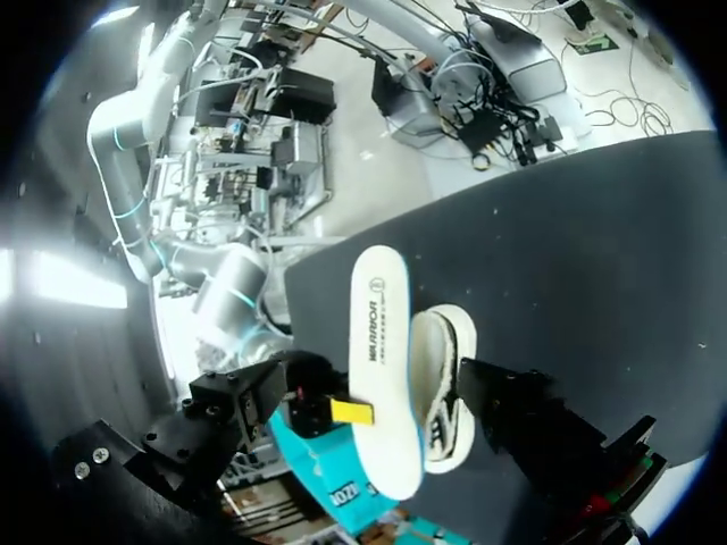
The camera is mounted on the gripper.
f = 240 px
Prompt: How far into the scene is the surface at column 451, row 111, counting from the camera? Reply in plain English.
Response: The surface at column 451, row 111 has a depth from the camera of 765 millimetres.

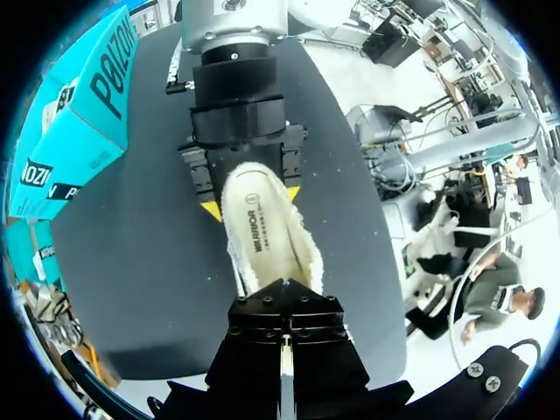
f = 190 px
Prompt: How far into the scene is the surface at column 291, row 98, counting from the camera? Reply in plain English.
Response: The surface at column 291, row 98 has a depth from the camera of 271 millimetres.

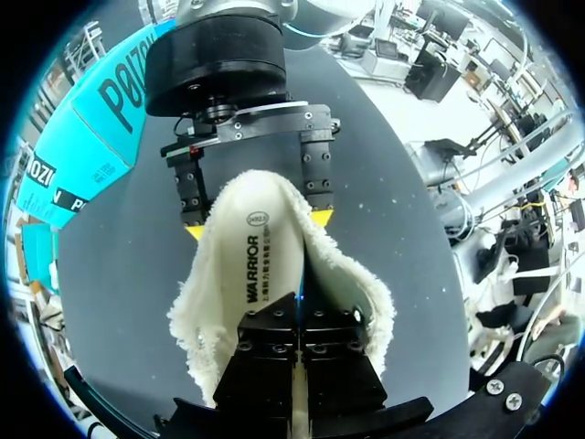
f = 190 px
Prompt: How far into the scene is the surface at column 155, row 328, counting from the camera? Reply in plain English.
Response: The surface at column 155, row 328 has a depth from the camera of 144 millimetres.

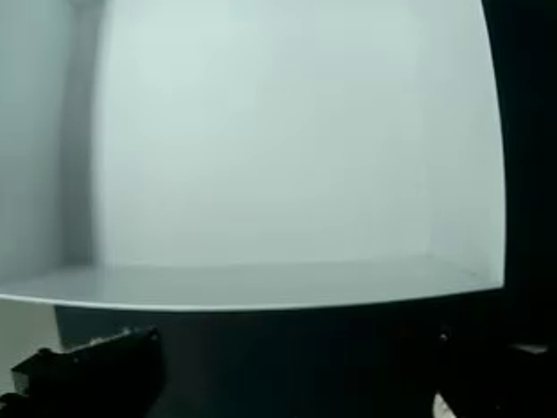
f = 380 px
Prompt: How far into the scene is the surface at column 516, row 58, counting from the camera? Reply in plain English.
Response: The surface at column 516, row 58 has a depth from the camera of 332 millimetres.

